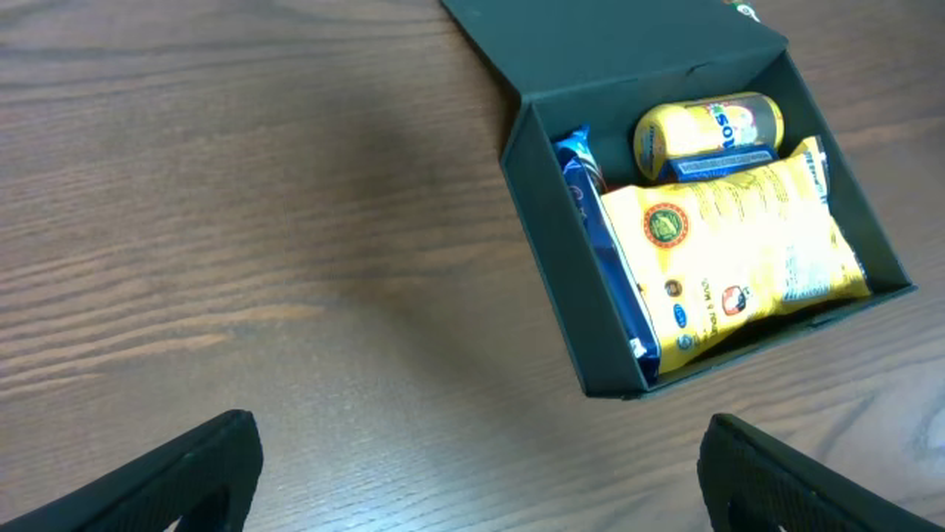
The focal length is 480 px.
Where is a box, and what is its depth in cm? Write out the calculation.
Position in the image: (595, 58)
Endpoints: (518, 207), (813, 99)
Apparent span = √((813 − 518)² + (207 − 99)²) = 314 px
Actual span ≈ 21.0 cm
Depth = focal length × actual span ÷ apparent span = 480 × 21.0 ÷ 314 = 32.1 cm
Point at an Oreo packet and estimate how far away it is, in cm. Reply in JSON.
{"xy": [582, 175], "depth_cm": 29.2}
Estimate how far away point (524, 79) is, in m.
0.299
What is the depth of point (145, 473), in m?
0.066
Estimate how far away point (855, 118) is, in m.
0.424
